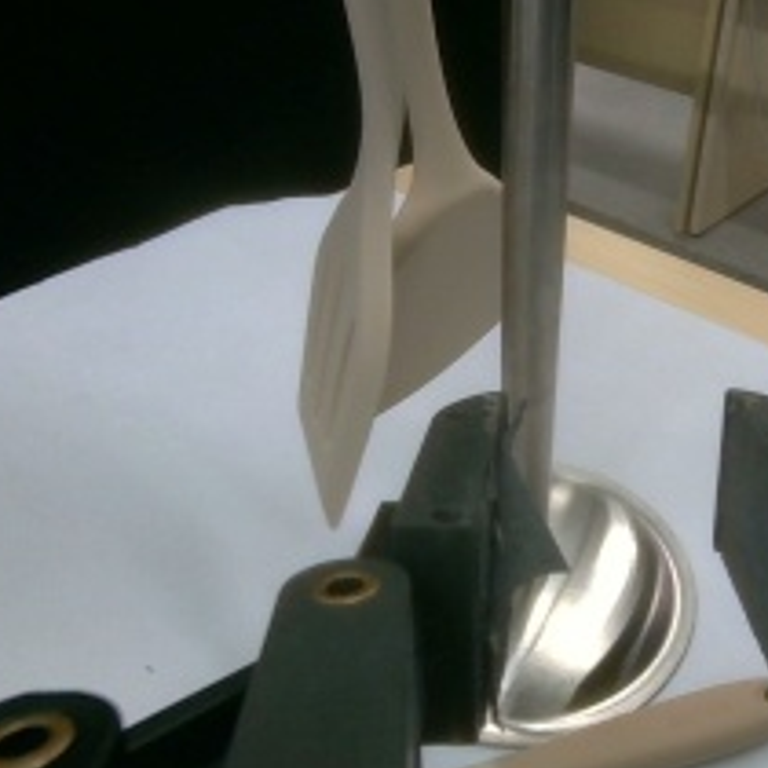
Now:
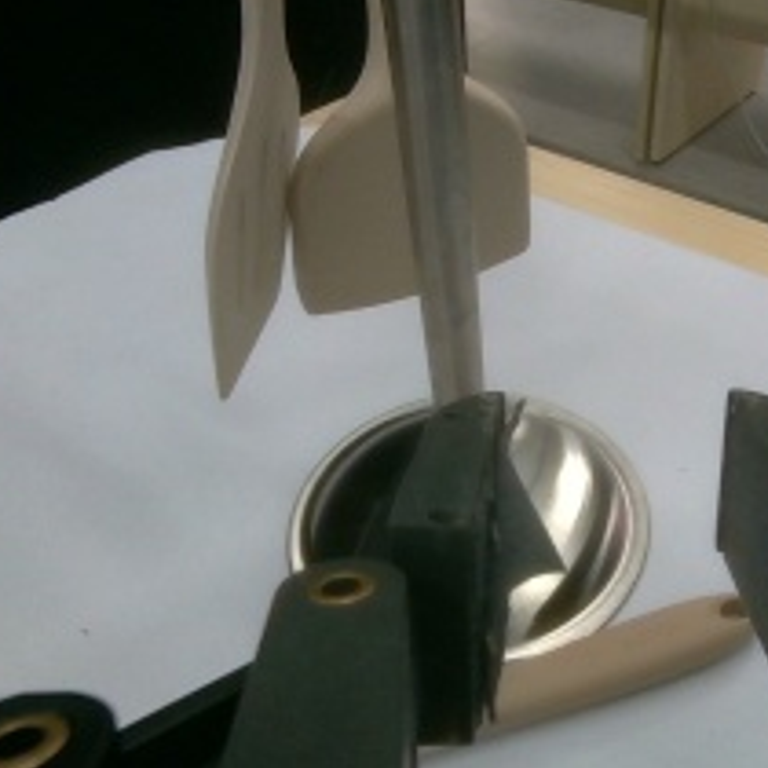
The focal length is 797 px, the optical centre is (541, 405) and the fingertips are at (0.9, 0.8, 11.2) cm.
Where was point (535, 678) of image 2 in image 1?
[576, 750]
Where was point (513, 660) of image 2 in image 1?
[552, 730]
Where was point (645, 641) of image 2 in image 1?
[687, 720]
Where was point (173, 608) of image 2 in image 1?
[227, 659]
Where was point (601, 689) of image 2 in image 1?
[642, 765]
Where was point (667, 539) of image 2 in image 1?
[712, 618]
